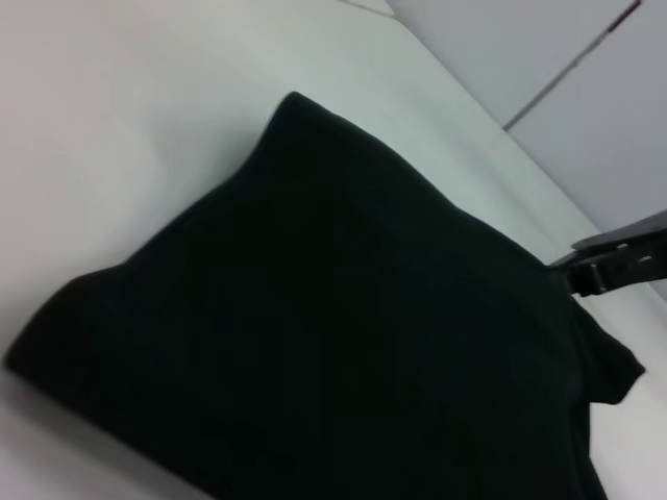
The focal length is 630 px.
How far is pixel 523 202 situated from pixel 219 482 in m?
0.508

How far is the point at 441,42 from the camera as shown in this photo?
81.7cm

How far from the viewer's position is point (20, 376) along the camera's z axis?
0.170 m

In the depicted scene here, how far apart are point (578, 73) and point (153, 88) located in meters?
0.585

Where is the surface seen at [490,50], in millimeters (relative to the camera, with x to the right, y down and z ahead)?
(202, -252, 789)

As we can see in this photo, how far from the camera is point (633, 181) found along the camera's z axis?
73.8cm

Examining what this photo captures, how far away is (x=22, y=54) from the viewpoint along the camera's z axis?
10.48 inches

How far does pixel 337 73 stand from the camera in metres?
0.520

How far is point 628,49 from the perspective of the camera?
28.11 inches

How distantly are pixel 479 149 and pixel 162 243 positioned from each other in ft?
1.615

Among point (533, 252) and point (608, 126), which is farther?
point (608, 126)

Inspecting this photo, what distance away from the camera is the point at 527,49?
0.767 m

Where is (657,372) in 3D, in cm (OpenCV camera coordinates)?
(27.6, 9.9, 53.5)

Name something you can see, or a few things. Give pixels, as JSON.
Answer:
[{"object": "black shirt", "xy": [334, 314]}]

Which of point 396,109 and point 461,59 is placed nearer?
point 396,109

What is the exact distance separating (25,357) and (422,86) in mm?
574

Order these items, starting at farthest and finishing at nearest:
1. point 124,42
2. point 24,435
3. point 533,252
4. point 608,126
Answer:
point 608,126, point 533,252, point 124,42, point 24,435

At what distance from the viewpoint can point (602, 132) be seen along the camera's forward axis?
74.3 centimetres
